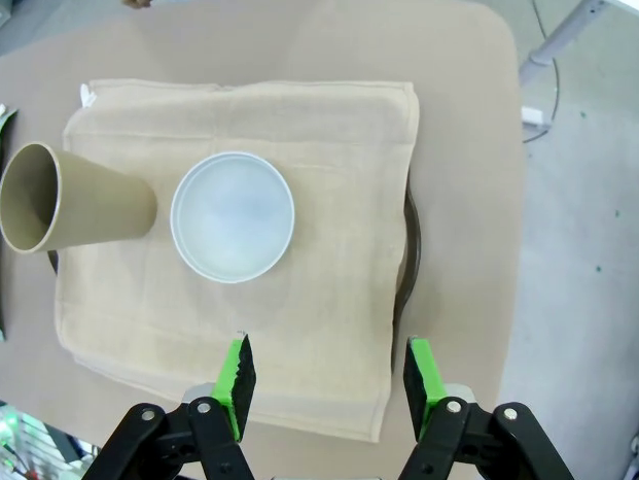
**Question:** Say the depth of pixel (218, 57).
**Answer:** The camera depth at pixel (218, 57) is 392 millimeters.

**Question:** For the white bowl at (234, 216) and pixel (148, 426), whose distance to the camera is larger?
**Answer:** Of the white bowl at (234, 216) and pixel (148, 426), the more remote from the camera is the white bowl at (234, 216).

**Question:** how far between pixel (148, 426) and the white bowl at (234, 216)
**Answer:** A string stretched from pixel (148, 426) to the white bowl at (234, 216) would measure 279 millimeters.

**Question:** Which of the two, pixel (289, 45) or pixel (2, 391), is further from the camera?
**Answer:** Looking at pixel (289, 45) and pixel (2, 391), the one further back is pixel (2, 391).

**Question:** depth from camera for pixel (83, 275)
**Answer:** Looking through the camera, pixel (83, 275) is about 424 millimeters away.

